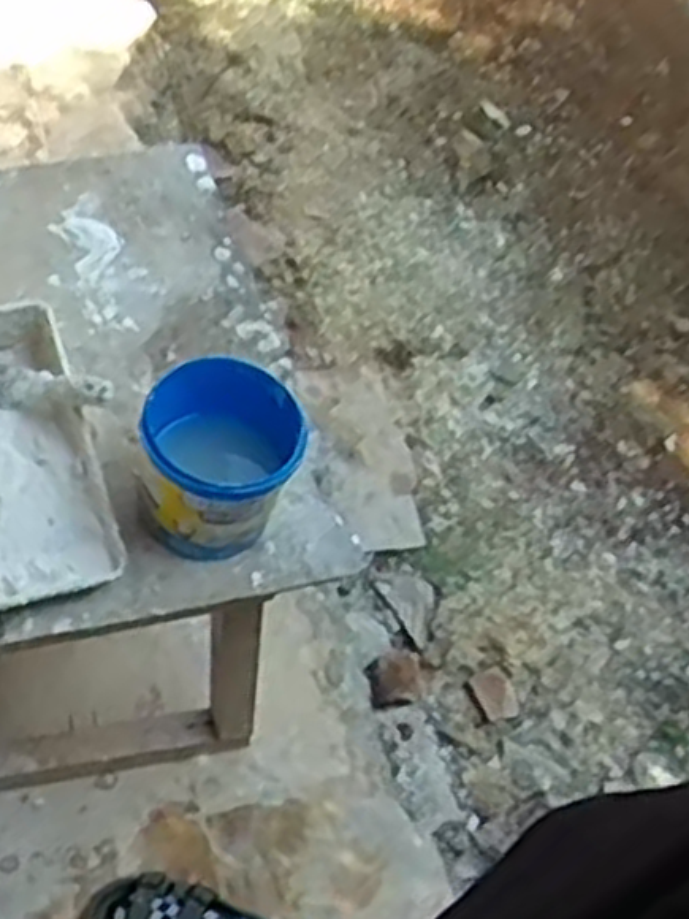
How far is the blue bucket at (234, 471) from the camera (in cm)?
117.7
